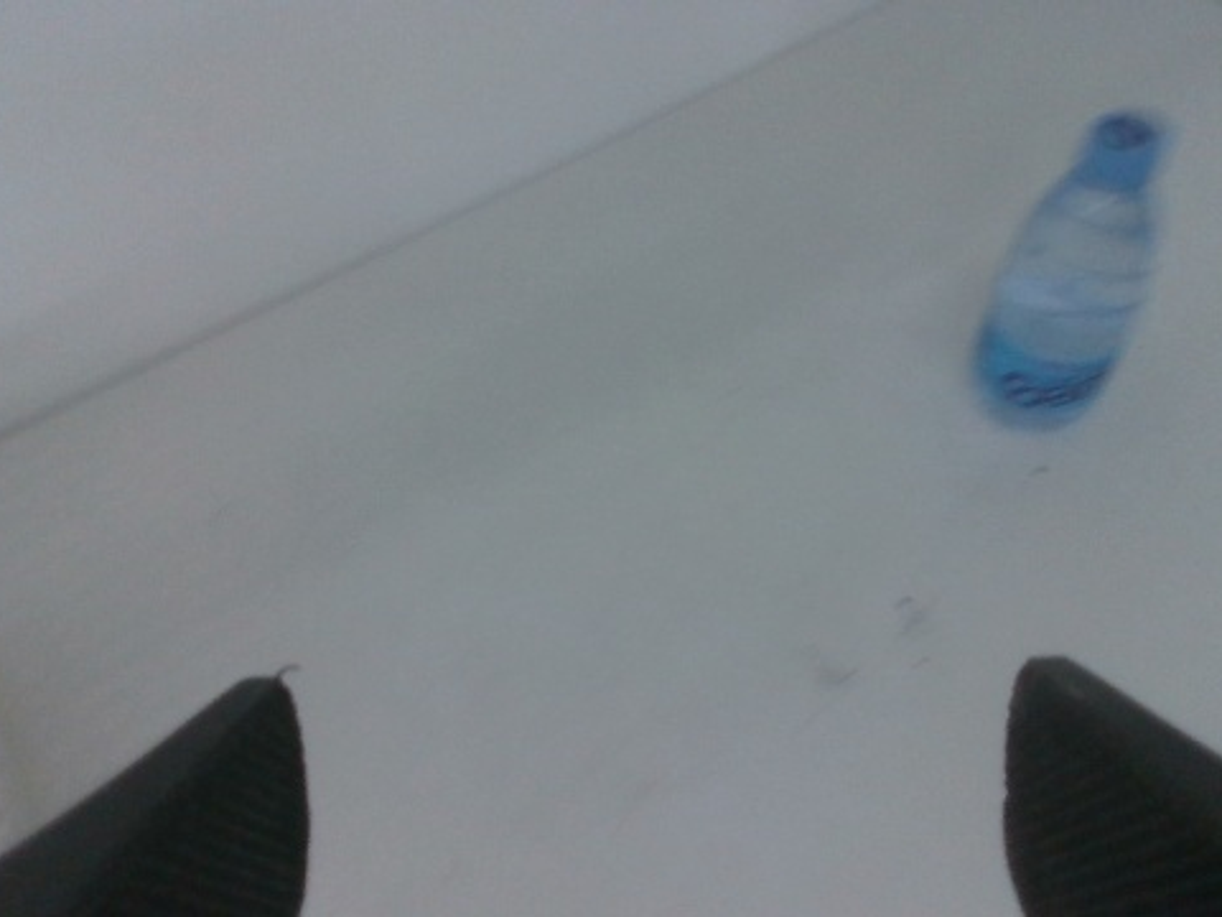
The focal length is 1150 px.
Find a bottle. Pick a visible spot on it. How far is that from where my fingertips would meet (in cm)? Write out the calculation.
Where the fingertips would meet: pixel (665, 742), depth ≈ 11.9 cm
Bottle: pixel (1070, 281), depth ≈ 49.5 cm
Forward = object depth - fingertip depth = 49.5 - 11.9 = 37.6 cm
Right of the fingertips ≈ 18.5 cm
Down from the fingertips ≈ -10.7 cm
Distance = √(forward² + right² + down²) = √(37.6² + 18.5² + (-10.7)²) = 43.2 cm
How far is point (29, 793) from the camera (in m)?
0.510
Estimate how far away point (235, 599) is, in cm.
56.0
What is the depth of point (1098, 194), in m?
0.471
